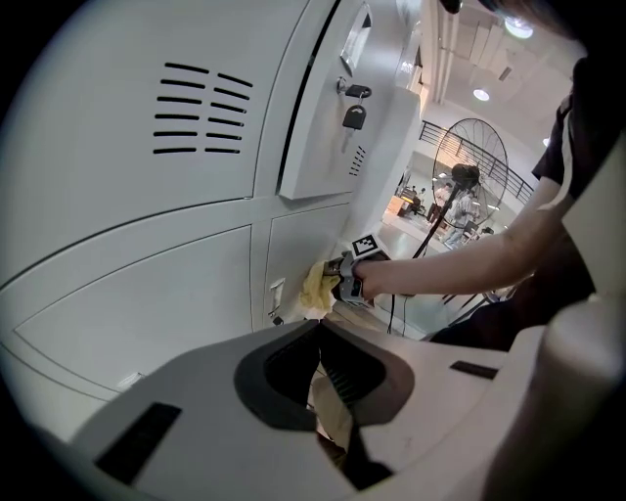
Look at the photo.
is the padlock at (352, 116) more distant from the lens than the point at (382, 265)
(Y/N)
N

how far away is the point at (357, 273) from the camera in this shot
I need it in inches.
12.2 in

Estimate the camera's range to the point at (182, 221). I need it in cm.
9.3 cm

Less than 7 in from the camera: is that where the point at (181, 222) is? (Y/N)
Y

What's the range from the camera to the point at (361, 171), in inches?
13.7 in

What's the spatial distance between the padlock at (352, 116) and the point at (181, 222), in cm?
18.4 cm

